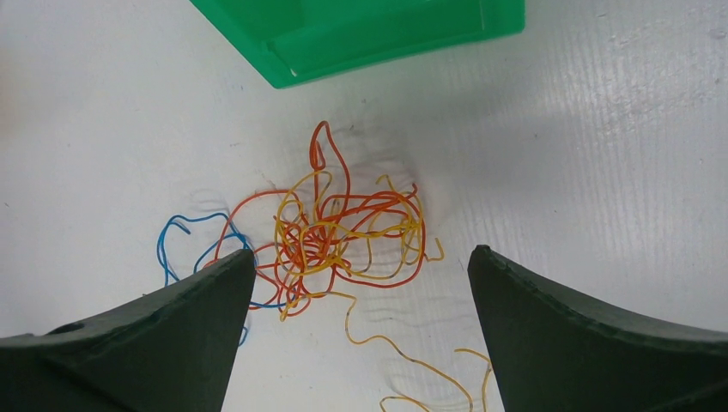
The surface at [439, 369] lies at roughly 9.8 inches from the camera.
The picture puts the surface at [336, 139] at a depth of 8.7 inches.
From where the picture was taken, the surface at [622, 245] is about 7.3 inches away.
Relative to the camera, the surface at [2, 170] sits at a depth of 13.9 inches.
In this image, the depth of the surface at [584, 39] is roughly 6.5 inches.
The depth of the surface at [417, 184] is 8.4 inches.
